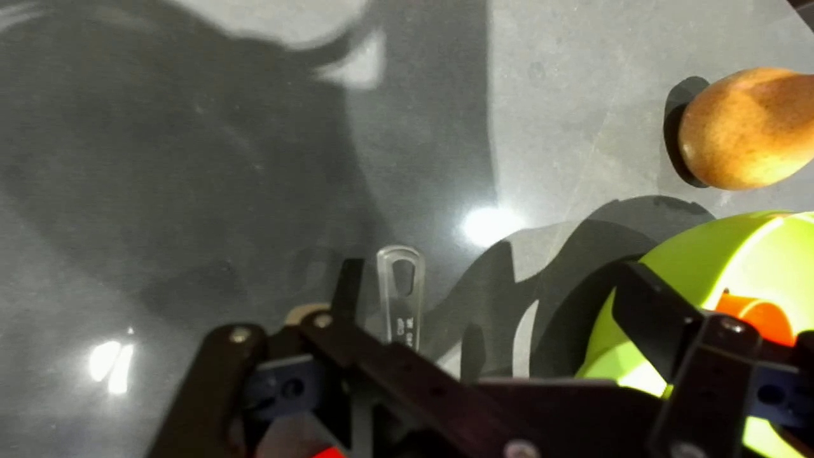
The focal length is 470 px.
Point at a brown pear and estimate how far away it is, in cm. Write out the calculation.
Location: (743, 130)
Edge pixels: (739, 71), (739, 189)
Span in the image = 189 - 71 = 118 px
True span ≈ 6.7 cm
Distance = focal length × true span / span in the image = 470 × 6.7 / 118 = 26.7 cm
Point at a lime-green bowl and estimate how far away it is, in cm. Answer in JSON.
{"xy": [687, 261], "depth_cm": 19.7}
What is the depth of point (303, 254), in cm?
20.2
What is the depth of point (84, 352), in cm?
17.0
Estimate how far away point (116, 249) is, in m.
0.175
